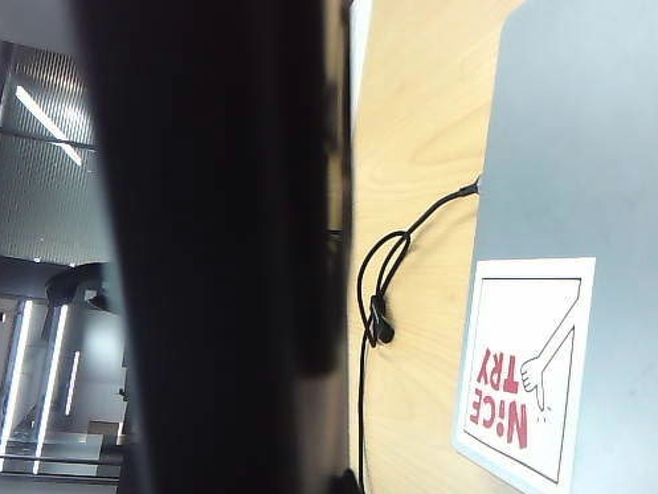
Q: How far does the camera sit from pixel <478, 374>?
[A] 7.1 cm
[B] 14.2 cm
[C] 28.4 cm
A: C
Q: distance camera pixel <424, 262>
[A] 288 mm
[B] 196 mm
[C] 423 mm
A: C
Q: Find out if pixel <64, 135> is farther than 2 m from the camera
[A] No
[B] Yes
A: B
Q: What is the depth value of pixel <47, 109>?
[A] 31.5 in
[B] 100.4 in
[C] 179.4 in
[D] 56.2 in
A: C
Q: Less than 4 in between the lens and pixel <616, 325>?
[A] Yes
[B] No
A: B
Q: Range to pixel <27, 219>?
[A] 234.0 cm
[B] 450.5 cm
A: B
